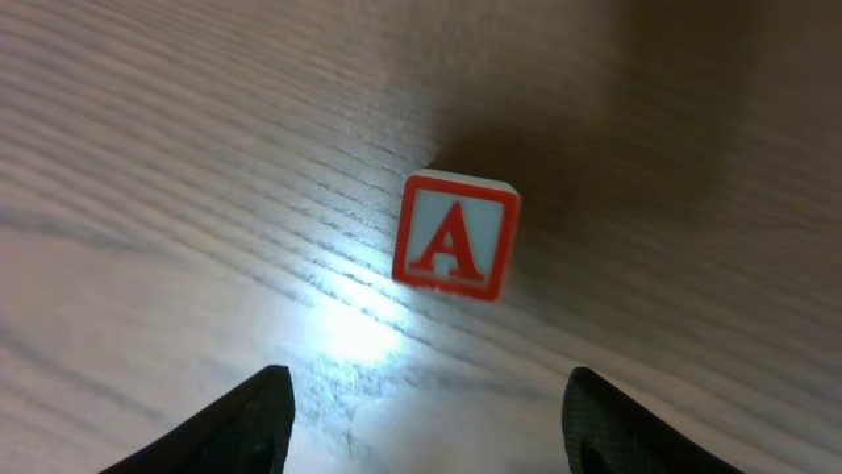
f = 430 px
how far to the block at column 461, row 210 from gripper tips in each direction
Use cm.
=> 1.0 cm to the right, 3.2 cm up, 2.8 cm forward.
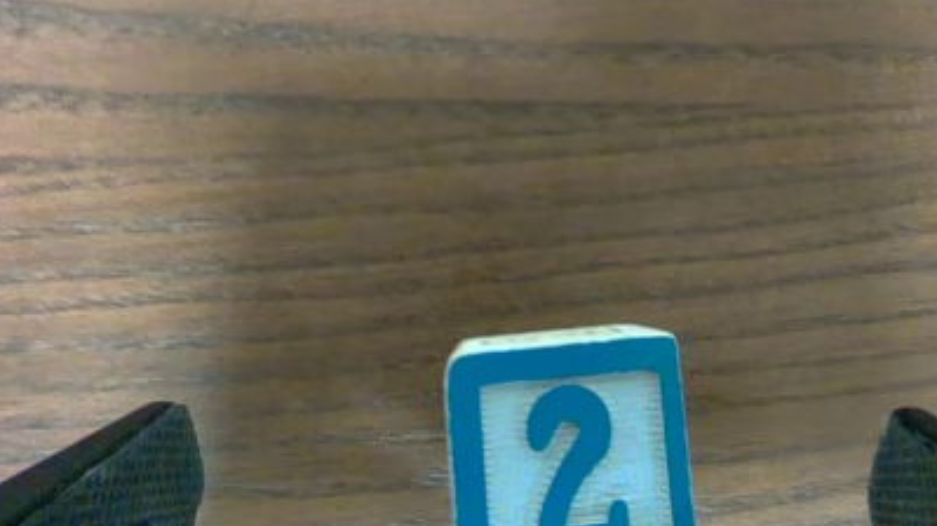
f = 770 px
how far to the block at column 567, row 433 from gripper tips in each direction
Use cm.
=> 0.6 cm to the right, 0.2 cm up, 0.0 cm forward.
